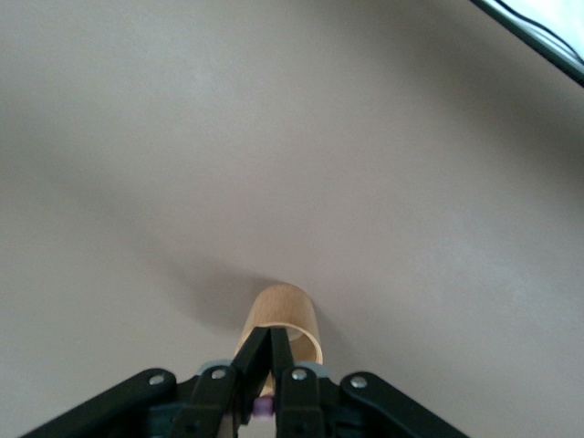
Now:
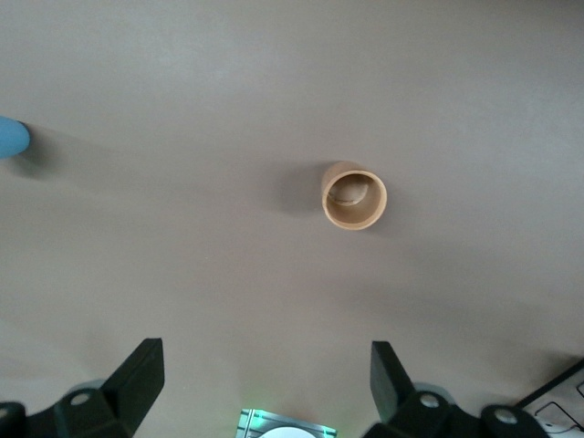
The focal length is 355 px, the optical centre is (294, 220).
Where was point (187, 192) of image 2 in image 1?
[83, 254]
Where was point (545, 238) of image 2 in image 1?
out of view
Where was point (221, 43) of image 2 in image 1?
[191, 97]
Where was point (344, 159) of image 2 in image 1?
[290, 282]
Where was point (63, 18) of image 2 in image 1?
out of view
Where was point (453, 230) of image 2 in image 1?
hidden
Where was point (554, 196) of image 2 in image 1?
[514, 406]
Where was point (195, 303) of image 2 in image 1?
[39, 395]
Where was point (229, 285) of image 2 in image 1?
[94, 385]
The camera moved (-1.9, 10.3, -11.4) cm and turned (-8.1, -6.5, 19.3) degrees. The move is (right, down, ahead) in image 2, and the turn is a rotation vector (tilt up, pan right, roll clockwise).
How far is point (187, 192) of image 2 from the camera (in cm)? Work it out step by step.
In image 1: (83, 254)
Lens distortion: small
Without the rotation = (83, 254) rotated by (8.1, 6.5, -19.3) degrees = (149, 261)
Disparity in y = 261 - 192 = 69 px
Pixels from centre = 261 - 220 = 41 px
Depth = (focal length × move down - pixels from centre × move ahead) / disparity = (355 × 10.3 - 41 × (-11.4)) / 69 = (3656.5 - (-467.4)) / 69 = 4123.9 / 69 = 59.8 cm
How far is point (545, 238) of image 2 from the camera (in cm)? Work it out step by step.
In image 1: out of view, so can't triangulate
Depth by eye ≈ 58.6 cm
